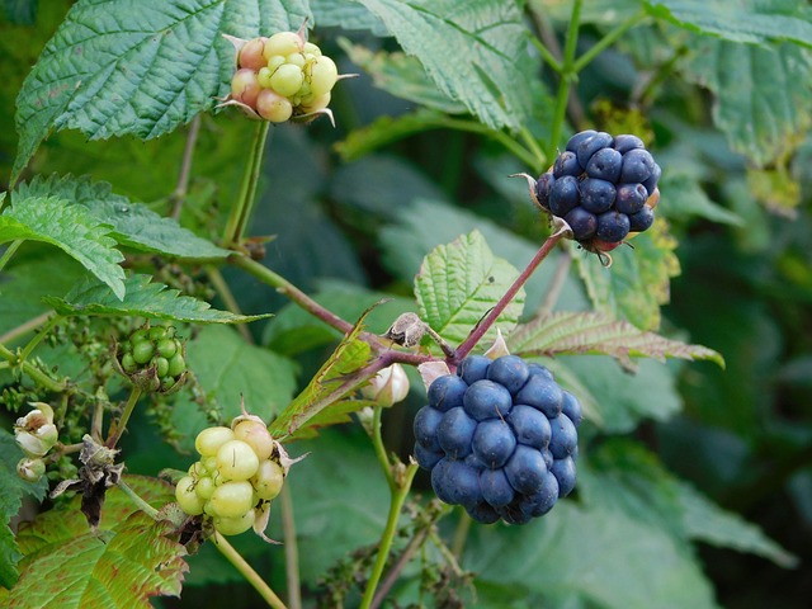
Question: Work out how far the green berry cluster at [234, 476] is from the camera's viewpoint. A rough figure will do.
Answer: approx. 15 centimetres

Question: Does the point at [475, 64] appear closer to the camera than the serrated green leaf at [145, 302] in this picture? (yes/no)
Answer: no

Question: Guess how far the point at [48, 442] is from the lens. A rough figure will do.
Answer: approx. 16 centimetres

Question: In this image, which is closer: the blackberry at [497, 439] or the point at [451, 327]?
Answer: the blackberry at [497, 439]

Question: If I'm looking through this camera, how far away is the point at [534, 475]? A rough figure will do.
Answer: approx. 15 centimetres

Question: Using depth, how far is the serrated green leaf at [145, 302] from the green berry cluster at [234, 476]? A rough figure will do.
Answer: approx. 2 centimetres

